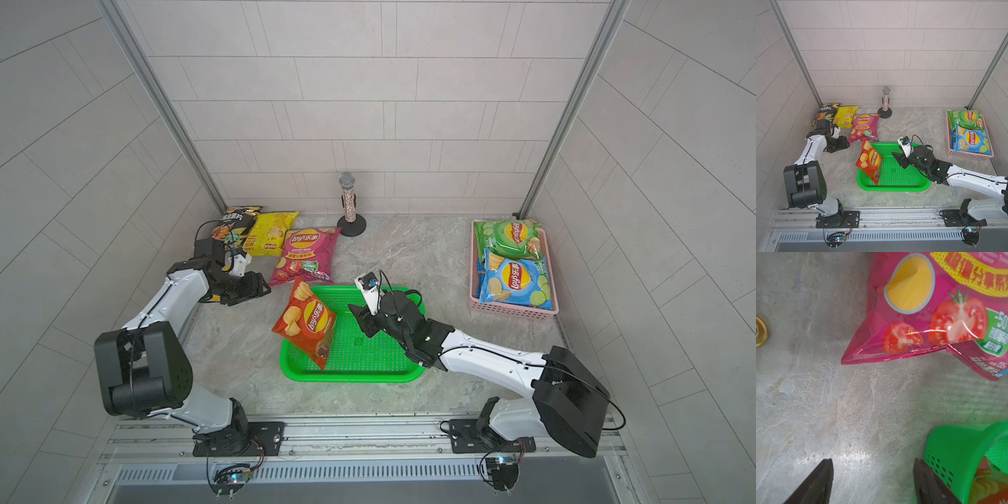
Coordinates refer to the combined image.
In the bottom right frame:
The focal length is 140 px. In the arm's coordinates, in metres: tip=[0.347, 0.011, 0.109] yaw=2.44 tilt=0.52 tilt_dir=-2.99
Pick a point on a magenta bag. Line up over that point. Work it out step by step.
Magenta bag: pixel (940, 306)
Where the gripper would land: (848, 418)
Gap right in the picture ≈ 0.060 m
Gap up in the picture ≈ 0.107 m
Picture right, in the arm's axes = (cos(yaw), sin(yaw)) = (cos(2.44), sin(2.44)) = (-0.764, 0.645)
Picture up, in the arm's axes = (-sin(yaw), cos(yaw)) = (-0.645, -0.764)
Move = gap right × picture right + gap up × picture up = 0.060 × (-0.764, 0.645) + 0.107 × (-0.645, -0.764) = (-0.115, -0.043) m
Target = tip + move = (0.347, 0.011) + (-0.115, -0.043) = (0.232, -0.032) m
Length of the move = √((-0.115)² + (-0.043)²) = 0.123 m
Lined up before the move (within 0.02 m)? 0.123 ≥ 0.02, so no
